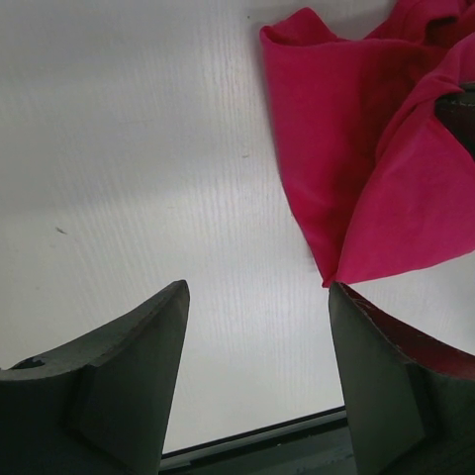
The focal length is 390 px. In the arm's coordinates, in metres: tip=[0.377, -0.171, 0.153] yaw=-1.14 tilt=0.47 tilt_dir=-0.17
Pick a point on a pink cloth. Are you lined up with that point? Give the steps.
Pink cloth: pixel (390, 198)
Where the gripper would land: (206, 175)
Gap right in the picture ≈ 0.110 m
Gap up in the picture ≈ -0.009 m
Picture right, in the arm's axes = (cos(yaw), sin(yaw)) = (cos(-1.14), sin(-1.14)) = (0.418, -0.909)
Picture up, in the arm's axes = (-sin(yaw), cos(yaw)) = (0.909, 0.418)
Move = gap right × picture right + gap up × picture up = 0.110 × (0.418, -0.909) + (-0.009) × (0.909, 0.418) = (0.038, -0.104) m
New position = tip + move = (0.377, -0.171) + (0.038, -0.104) = (0.415, -0.275) m
Distance to move = √(0.038² + (-0.104)²) = 0.111 m
Lined up (within 0.02 m)? 0.111 ≥ 0.02, so no
